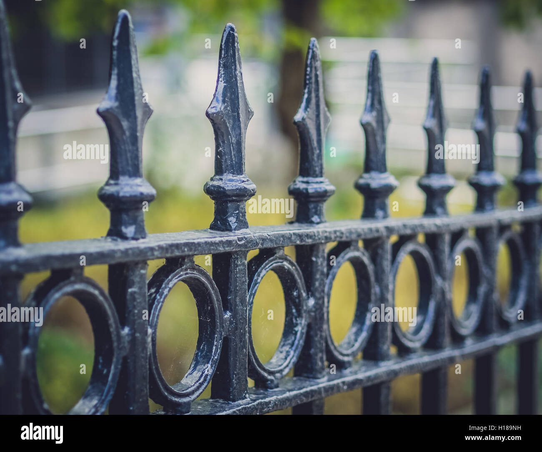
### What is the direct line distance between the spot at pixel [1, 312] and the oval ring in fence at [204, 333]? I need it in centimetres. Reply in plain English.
The spot at pixel [1, 312] and the oval ring in fence at [204, 333] sit about 15.0 centimetres from each other.

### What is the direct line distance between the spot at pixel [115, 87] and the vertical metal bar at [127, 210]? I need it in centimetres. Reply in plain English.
The spot at pixel [115, 87] and the vertical metal bar at [127, 210] sit about 8.8 centimetres from each other.

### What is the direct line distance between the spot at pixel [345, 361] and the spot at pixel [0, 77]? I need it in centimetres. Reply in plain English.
The spot at pixel [345, 361] and the spot at pixel [0, 77] sit about 34.6 centimetres from each other.

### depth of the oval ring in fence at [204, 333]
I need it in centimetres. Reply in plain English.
The estimated depth of the oval ring in fence at [204, 333] from the camera is 66.3 centimetres.

